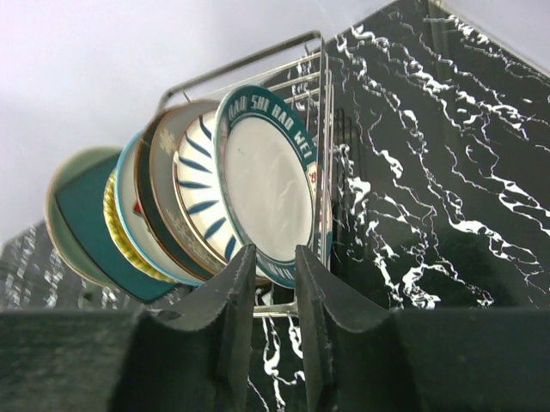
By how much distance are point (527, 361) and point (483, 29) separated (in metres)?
0.605

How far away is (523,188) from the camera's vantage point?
351mm

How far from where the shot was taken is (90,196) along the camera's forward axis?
39.7cm

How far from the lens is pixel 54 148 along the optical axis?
68.2 centimetres

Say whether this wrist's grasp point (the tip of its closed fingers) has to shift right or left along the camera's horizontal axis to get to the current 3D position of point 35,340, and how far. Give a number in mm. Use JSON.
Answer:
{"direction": "left", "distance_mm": 22}

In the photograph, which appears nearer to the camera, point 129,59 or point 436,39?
point 436,39

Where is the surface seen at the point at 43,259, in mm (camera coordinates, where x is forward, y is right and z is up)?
(721, -510, -108)

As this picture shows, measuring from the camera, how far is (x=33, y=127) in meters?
0.640

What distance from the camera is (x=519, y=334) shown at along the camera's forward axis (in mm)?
32

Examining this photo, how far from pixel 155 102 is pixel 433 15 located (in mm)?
525

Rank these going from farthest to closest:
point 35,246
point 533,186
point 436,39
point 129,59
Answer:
point 35,246 → point 129,59 → point 436,39 → point 533,186

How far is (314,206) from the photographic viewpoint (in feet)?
1.206

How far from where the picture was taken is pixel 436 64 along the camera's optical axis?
496 millimetres

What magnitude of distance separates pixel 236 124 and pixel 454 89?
0.334 metres

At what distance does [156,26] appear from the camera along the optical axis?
56.2 cm

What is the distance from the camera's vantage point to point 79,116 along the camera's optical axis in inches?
25.39

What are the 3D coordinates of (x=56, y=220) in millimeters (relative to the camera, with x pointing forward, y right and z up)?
(379, -253, -12)

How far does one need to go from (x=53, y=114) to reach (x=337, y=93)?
52.9cm

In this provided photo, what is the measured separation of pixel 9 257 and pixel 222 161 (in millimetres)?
825

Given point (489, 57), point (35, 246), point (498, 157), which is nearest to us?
point (498, 157)

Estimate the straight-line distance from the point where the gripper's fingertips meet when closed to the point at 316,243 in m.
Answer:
0.201

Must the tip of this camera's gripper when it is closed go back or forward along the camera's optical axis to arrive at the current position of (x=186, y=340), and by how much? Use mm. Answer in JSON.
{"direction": "back", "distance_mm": 103}

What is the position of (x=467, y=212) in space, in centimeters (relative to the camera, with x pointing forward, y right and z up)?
(36.5, 20.6, -0.3)

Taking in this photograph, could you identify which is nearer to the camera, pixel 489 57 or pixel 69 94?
pixel 489 57

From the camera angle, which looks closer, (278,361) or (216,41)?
(278,361)

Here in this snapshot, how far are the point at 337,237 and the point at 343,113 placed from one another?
21.8 centimetres

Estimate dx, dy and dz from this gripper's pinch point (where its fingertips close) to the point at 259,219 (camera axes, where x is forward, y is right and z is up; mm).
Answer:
(153, -16, 11)
